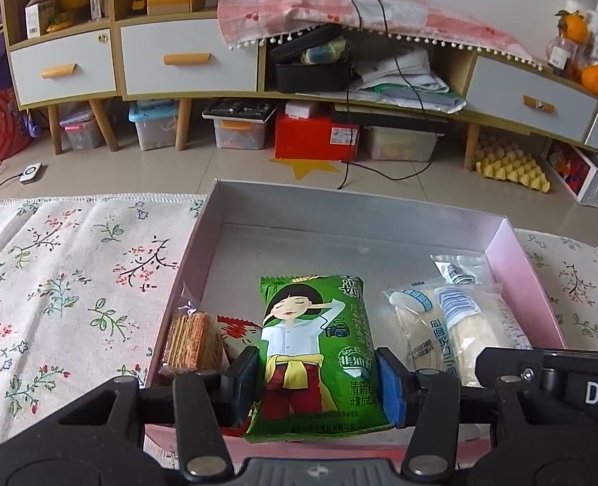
I need to know which of the spot at pixel [194, 112] and the spot at pixel [48, 265] is farther from the camera. -> the spot at pixel [194, 112]
Which one is closer up, the spot at pixel [520, 113] or the spot at pixel [497, 239]? -> the spot at pixel [497, 239]
Verify: the spot at pixel [327, 25] has smaller depth from the camera than the spot at pixel [189, 461]. -> no
Checking: how far is the spot at pixel [353, 223] from my camera right now, in meters? -> roughly 0.307 m
how far is it the spot at pixel [194, 112] to the spot at pixel [520, 113]
Use meters. -> roughly 0.932 m
Next, the distance between the spot at pixel [189, 461] and the spot at pixel [327, 25]. Use meters. -> roughly 0.914 m
